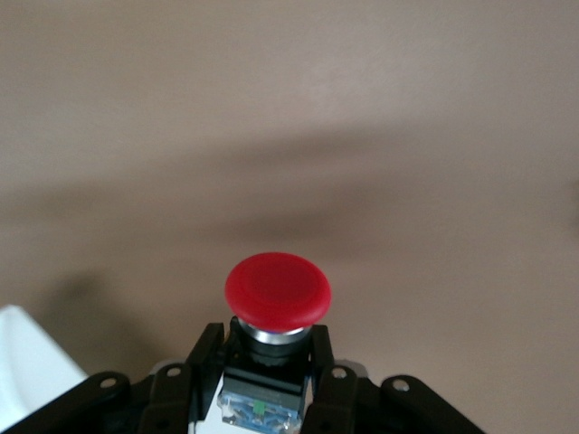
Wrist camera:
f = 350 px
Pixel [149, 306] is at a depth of 48 cm.
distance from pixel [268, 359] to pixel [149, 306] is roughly 40 cm
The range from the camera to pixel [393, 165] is 39 cm.
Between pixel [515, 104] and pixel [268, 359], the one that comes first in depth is pixel [268, 359].
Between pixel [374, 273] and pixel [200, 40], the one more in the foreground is pixel [200, 40].
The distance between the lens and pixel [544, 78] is 35 cm.
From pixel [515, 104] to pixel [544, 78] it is 3 cm.
